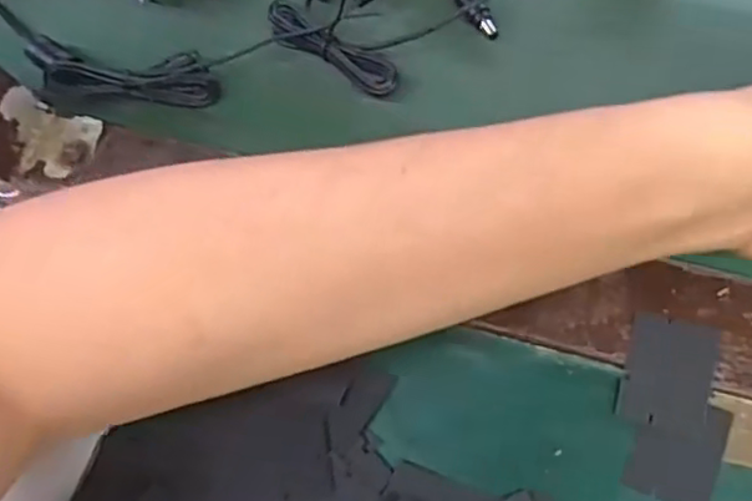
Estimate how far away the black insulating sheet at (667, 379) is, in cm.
30.1
